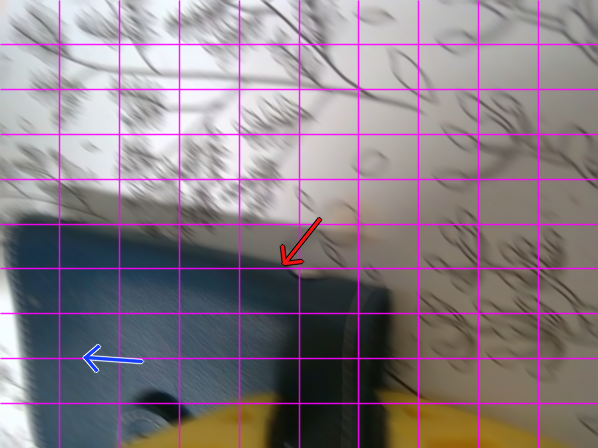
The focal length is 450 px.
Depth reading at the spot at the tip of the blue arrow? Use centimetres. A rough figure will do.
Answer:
12 cm
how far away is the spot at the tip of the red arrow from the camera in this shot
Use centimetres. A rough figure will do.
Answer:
10 cm
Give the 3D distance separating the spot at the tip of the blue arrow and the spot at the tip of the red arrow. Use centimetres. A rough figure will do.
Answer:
6 cm
